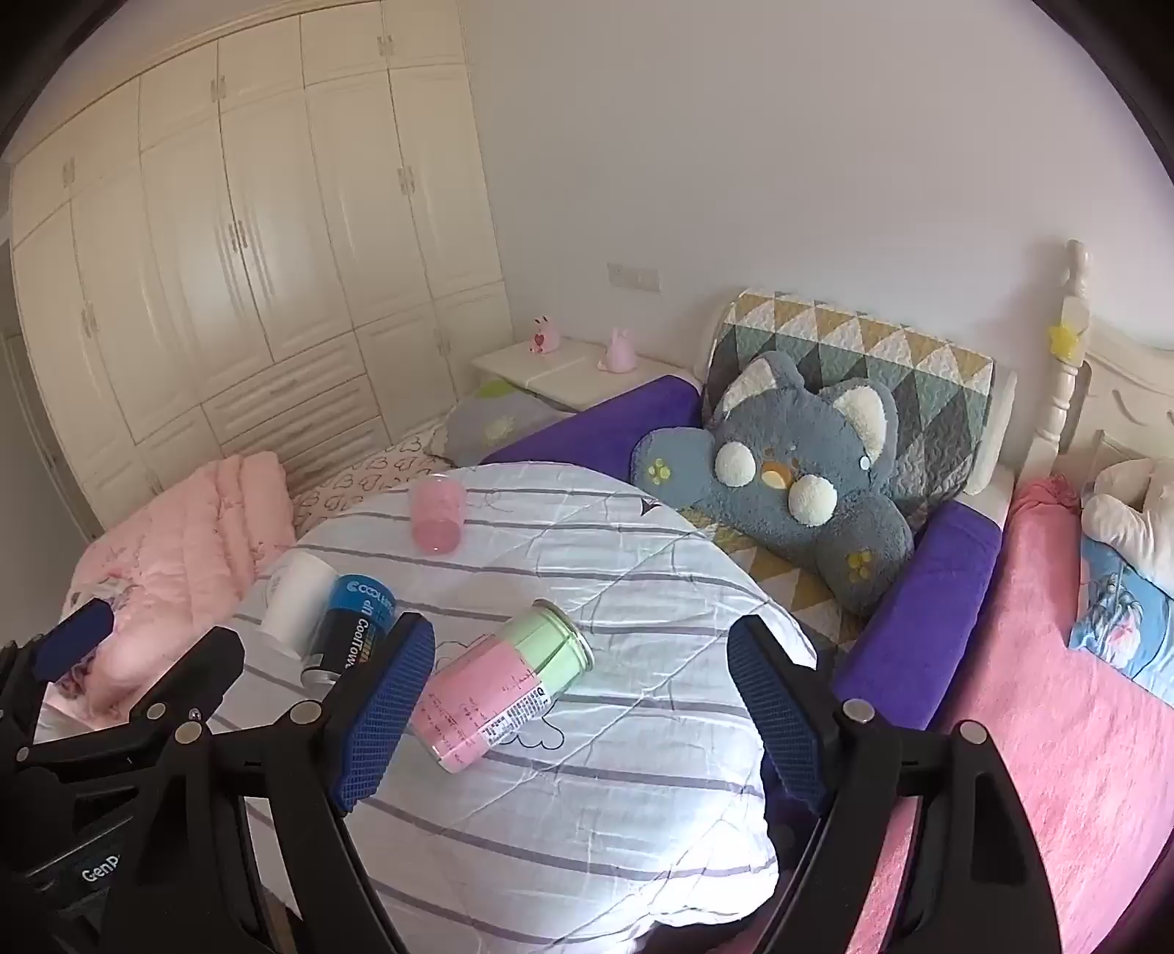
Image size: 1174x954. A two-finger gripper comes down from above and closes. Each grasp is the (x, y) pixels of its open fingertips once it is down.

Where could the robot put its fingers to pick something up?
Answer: [[406, 521], [471, 506]]

